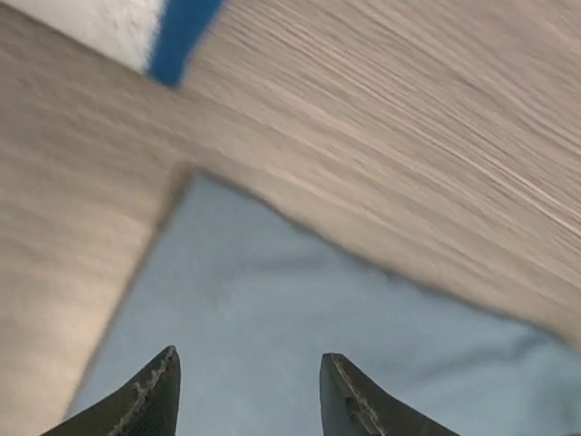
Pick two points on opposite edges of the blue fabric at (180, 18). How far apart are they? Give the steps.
Actual size ≈ 1.3 cm
Edge pixels: (163, 12), (207, 28)
Apparent size = √((207 − 163)² + (28 − 12)²) = 47 px
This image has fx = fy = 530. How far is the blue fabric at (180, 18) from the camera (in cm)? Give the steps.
Depth = focal length × actual size ÷ apparent size = 530 × 1.3 ÷ 47 = 14.7 cm
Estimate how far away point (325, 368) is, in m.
0.134
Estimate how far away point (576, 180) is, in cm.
25.8
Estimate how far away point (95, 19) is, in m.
0.153
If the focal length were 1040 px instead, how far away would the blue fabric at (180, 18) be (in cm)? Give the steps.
Depth = focal length × actual size ÷ apparent size = 1040 × 1.3 ÷ 47 = 28.8 cm
